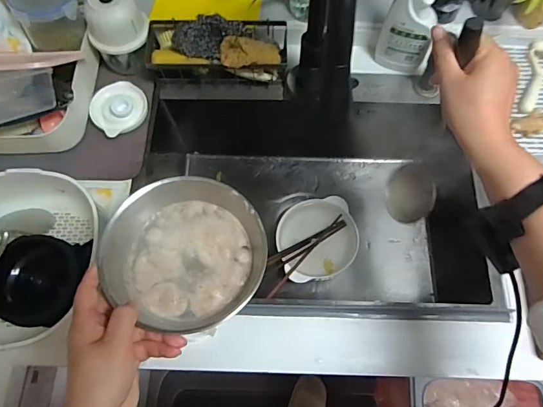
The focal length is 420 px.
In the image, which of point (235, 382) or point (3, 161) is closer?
point (3, 161)

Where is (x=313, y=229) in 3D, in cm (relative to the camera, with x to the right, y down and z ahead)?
(8.4, 5.1, 83.6)

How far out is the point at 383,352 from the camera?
0.598 metres

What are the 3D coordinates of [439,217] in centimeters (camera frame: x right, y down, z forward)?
(33.6, 2.8, 82.3)

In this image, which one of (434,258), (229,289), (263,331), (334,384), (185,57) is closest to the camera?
(229,289)

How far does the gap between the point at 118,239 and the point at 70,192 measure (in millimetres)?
265

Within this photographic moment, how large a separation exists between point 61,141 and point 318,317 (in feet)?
1.620

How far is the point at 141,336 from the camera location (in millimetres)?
411

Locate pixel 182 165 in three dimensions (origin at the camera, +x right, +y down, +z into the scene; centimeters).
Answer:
(-19.4, -8.3, 91.8)

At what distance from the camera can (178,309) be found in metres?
0.452

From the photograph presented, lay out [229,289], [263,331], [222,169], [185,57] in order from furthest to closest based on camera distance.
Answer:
[222,169] → [185,57] → [263,331] → [229,289]

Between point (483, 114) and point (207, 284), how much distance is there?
327 millimetres

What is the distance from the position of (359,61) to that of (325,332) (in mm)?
495

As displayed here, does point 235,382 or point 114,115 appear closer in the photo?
point 114,115

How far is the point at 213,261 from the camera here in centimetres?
46.9

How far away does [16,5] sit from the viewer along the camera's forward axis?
64.7 centimetres

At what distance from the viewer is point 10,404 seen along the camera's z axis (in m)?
0.601

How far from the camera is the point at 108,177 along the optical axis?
2.252 feet

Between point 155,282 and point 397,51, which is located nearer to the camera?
point 155,282

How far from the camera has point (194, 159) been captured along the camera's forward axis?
0.926 meters

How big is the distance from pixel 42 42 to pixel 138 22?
15.2cm

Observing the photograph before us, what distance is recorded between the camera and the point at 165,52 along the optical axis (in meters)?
0.695
